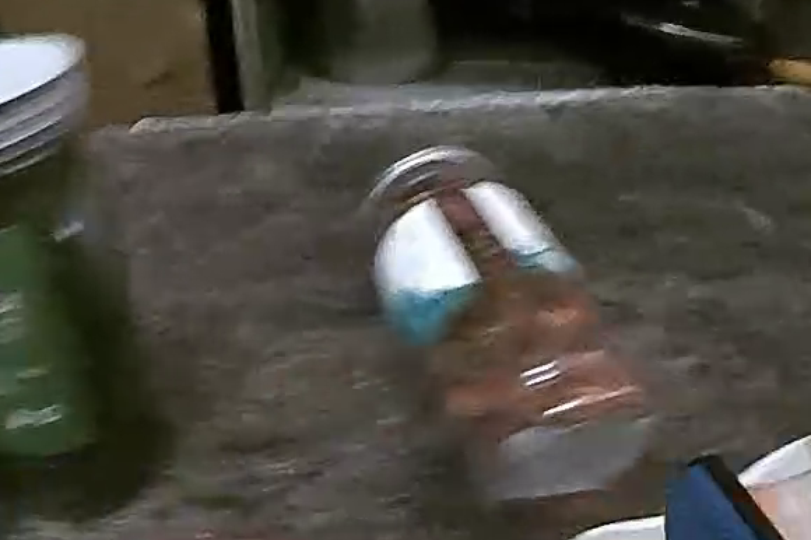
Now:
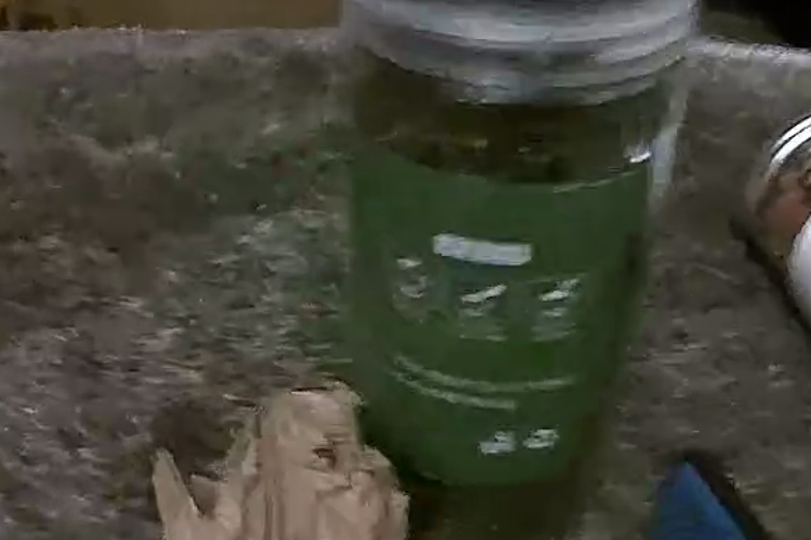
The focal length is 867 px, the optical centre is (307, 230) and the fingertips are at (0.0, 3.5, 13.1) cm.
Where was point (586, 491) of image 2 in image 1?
[155, 472]
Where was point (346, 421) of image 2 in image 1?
out of view
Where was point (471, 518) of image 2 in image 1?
[58, 490]
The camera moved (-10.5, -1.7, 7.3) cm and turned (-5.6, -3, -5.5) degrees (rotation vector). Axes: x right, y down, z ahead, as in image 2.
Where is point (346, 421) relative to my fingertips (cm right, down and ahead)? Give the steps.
Same point in image 1: out of view, so can't triangulate
Depth: about 16.4 cm
Right of the camera = (x - centre x) * depth / focal length = (346 - 307) * 16.4 / 867 = 0.7 cm
Down from the camera = (y - centre y) * depth / focal length = (421 - 230) * 16.4 / 867 = 3.6 cm
From the fingertips = (right, down, depth) - fingertips = (0.7, 3.6, 16.4) - (0.0, 3.5, 13.1) = (0.7, 0.1, 3.3) cm
Would the fingertips close on that exact spot? no
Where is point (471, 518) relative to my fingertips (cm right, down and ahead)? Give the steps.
Same point in image 1: (58, 490)
Lens distortion: too large to triangulate
Depth: about 18.9 cm
Right of the camera: about 3.8 cm
Down from the camera: about 6.6 cm
From the fingertips = (right, down, depth) - fingertips = (3.8, 6.6, 18.9) - (0.0, 3.5, 13.1) = (3.8, 3.1, 5.8) cm
Would the fingertips close on that exact spot? no
